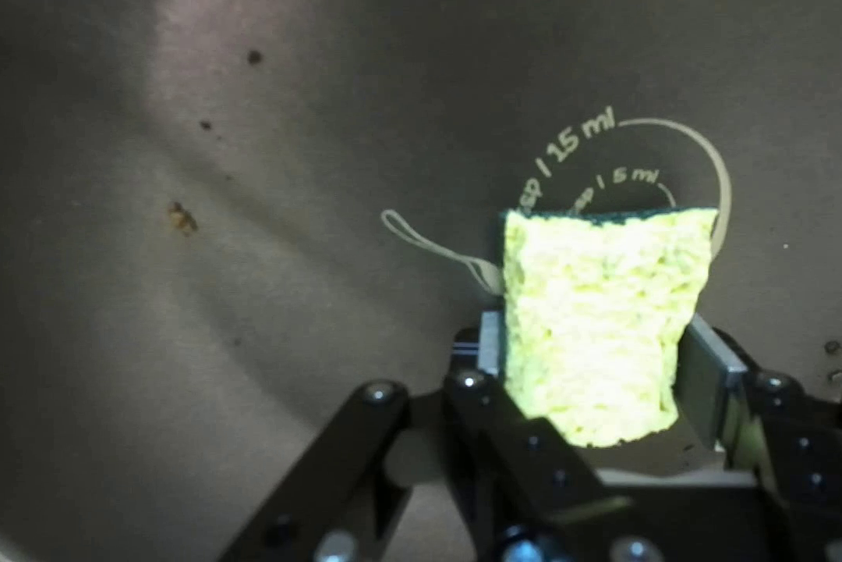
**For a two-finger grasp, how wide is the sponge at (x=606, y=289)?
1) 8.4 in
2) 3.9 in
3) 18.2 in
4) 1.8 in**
4

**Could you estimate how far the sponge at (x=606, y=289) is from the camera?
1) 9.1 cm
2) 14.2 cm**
2

